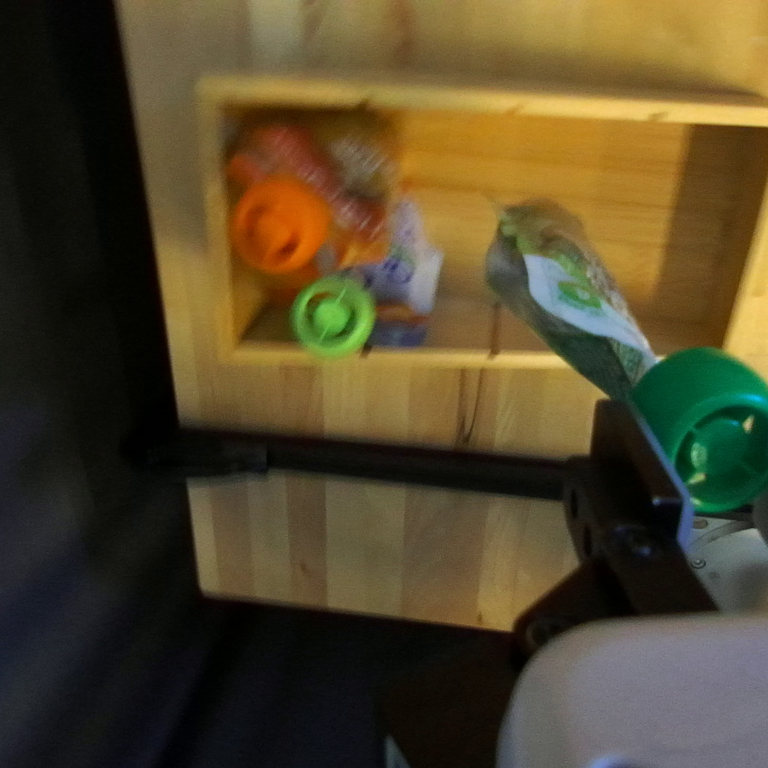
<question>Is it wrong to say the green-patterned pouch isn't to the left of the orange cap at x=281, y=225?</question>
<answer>No</answer>
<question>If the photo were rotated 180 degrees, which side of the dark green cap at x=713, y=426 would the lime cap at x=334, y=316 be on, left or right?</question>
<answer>Right</answer>
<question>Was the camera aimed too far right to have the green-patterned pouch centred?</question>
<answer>No</answer>
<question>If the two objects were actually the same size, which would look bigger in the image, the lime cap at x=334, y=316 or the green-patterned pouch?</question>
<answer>The green-patterned pouch</answer>
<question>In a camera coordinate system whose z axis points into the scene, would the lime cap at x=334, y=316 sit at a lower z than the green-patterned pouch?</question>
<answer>No</answer>
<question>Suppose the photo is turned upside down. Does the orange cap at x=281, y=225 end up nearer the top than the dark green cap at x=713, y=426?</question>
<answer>No</answer>
